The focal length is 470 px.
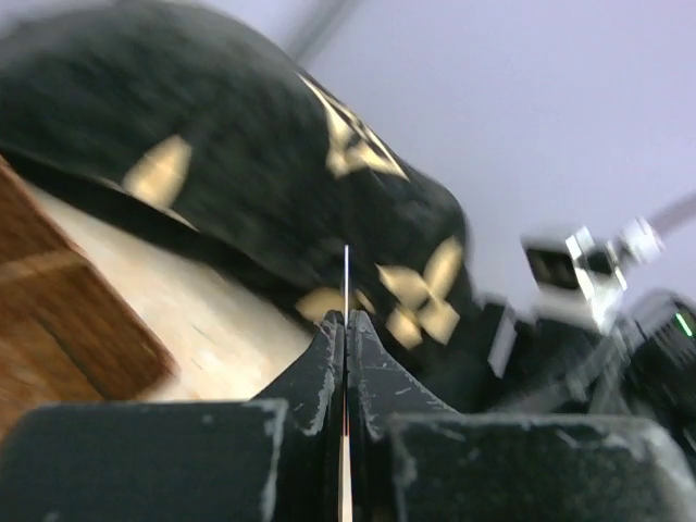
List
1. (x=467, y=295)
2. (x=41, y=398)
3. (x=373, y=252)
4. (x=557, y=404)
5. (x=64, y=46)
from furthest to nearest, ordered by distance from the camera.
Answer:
1. (x=467, y=295)
2. (x=373, y=252)
3. (x=64, y=46)
4. (x=41, y=398)
5. (x=557, y=404)

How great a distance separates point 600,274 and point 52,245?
1.206ft

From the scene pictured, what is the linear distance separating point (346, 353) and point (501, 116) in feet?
2.352

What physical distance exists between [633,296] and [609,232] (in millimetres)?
101

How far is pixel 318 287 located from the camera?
0.499 meters

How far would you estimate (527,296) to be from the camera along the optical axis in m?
0.752

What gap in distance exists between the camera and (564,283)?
0.315 metres

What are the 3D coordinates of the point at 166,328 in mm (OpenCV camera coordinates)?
(-166, 62, 430)

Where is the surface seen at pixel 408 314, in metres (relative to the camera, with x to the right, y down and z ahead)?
(0.068, 0.061, 0.531)

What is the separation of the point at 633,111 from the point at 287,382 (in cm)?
74.1

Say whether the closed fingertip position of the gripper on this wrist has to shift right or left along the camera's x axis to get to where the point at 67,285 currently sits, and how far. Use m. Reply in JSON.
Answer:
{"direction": "left", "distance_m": 0.194}

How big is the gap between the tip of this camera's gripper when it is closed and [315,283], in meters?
0.328

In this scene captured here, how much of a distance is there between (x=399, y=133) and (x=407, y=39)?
0.152 m

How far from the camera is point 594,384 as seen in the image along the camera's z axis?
26.9 centimetres

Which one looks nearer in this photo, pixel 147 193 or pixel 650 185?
pixel 147 193

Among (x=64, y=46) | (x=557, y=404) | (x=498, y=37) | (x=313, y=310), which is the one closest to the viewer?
(x=557, y=404)

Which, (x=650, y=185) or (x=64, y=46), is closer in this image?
(x=64, y=46)

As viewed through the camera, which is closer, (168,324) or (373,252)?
(168,324)

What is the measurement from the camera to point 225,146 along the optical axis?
1.437 ft

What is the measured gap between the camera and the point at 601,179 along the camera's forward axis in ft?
2.253

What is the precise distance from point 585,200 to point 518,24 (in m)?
0.285

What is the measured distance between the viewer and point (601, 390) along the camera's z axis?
265 millimetres

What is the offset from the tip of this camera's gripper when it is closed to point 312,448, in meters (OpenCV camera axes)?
(-0.003, -0.001, -0.104)

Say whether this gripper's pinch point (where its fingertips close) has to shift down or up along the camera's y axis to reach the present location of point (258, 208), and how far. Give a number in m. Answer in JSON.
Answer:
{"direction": "up", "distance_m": 0.071}

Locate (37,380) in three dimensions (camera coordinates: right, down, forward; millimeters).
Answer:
(-211, 81, 315)

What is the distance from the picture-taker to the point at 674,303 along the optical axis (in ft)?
1.041

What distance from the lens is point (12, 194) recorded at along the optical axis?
32.2 cm
